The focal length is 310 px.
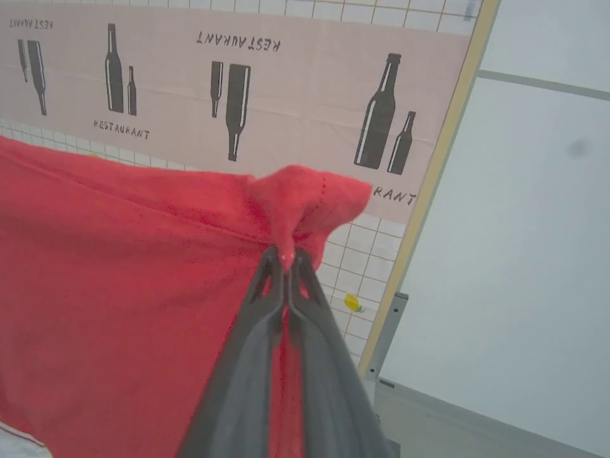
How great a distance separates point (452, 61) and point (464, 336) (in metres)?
0.67

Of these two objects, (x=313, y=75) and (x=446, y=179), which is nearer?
(x=313, y=75)

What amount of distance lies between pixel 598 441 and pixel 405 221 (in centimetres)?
85.0

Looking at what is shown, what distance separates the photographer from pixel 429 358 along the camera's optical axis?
35.48 inches

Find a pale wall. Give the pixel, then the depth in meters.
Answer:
[567, 254], 0.724 meters

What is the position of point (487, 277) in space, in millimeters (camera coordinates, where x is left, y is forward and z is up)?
(-435, 788, -117)

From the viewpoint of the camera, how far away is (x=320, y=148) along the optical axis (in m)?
0.62

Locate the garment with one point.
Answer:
(58, 254)

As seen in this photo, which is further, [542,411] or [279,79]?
[542,411]

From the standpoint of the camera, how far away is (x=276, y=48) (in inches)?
22.72

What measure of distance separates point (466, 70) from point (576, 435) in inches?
38.88

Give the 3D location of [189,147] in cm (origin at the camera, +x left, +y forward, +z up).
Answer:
(26.3, 69.1, 18.5)

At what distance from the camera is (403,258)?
64.5 cm

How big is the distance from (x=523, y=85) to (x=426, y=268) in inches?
17.24

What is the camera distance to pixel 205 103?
2.120 ft

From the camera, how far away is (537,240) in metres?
0.73

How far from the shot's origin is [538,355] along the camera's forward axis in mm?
818

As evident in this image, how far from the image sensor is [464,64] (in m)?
0.53

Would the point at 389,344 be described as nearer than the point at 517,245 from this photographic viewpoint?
No
